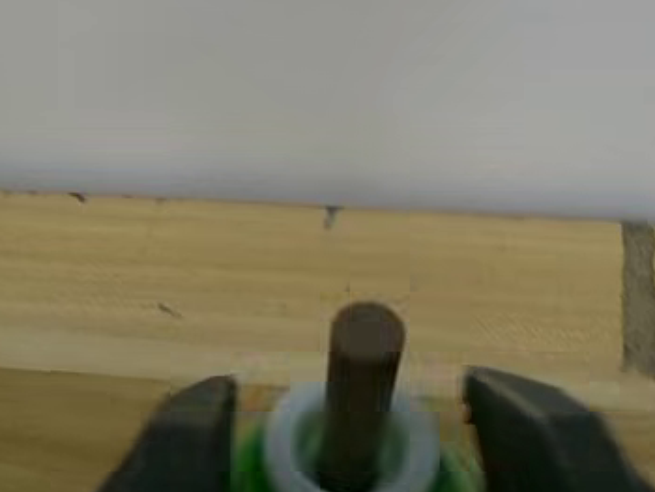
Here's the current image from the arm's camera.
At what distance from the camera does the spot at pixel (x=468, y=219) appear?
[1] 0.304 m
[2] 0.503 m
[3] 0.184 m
[3]

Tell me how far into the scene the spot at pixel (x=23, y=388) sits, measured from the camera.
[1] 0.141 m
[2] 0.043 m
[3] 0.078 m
[1]

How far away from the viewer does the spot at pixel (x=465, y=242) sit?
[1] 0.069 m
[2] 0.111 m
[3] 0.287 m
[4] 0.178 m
[4]

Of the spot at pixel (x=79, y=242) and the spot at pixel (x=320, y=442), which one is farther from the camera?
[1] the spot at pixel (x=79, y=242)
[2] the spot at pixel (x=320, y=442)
[1]

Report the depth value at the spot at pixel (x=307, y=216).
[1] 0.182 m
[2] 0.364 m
[1]

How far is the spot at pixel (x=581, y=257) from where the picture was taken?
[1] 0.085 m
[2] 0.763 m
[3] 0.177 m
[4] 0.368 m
[3]

